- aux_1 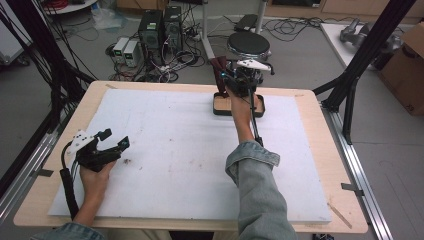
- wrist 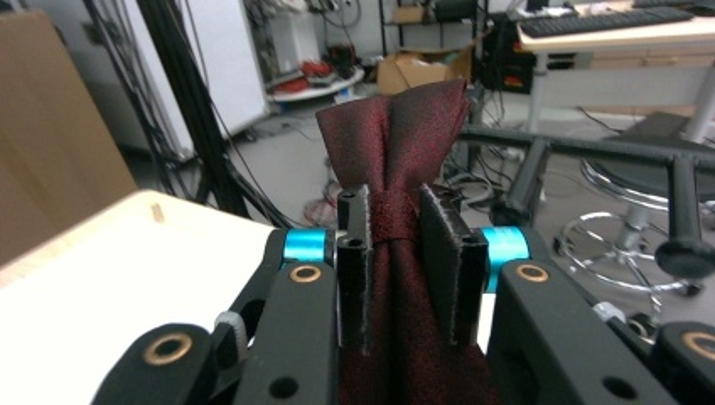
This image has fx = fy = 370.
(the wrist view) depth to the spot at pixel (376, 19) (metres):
3.02
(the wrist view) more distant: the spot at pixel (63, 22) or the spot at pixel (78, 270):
spot at pixel (63, 22)
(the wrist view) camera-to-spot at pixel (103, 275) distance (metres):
0.41
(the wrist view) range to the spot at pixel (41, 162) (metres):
1.44
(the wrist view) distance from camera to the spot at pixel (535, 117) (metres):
1.51
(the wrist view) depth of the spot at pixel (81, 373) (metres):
0.30
